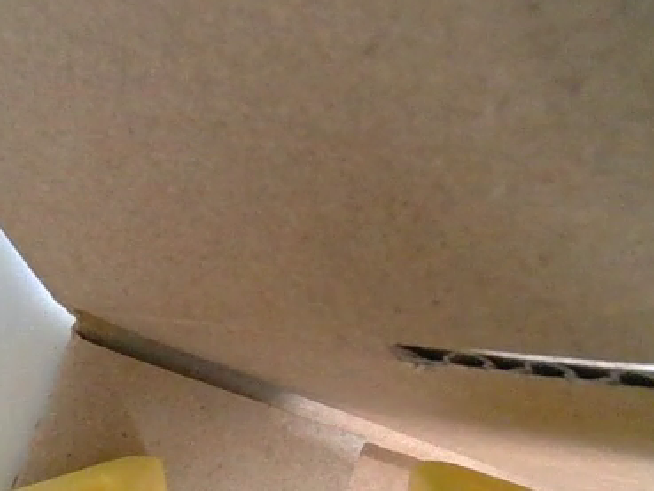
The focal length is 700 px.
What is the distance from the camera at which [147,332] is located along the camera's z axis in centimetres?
9.3

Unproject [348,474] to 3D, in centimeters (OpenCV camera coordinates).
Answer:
(0.3, 3.8, 11.5)

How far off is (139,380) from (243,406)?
0.017 metres

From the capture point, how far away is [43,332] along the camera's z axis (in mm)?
88

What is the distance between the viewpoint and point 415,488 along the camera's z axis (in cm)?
8.9

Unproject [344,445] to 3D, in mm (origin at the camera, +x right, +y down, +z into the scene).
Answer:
(3, 33, 114)

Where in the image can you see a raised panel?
(426, 123)

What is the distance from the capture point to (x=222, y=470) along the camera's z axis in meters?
0.102

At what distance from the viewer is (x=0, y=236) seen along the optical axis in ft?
0.275

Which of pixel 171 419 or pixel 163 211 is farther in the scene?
pixel 171 419

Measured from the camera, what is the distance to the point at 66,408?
0.297 ft

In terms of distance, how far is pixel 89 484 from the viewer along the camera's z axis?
0.257 ft

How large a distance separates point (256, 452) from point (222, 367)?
0.015 metres

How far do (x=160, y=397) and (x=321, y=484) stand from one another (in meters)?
0.032

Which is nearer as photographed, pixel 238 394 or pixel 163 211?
pixel 163 211

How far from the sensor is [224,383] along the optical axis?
0.103 m
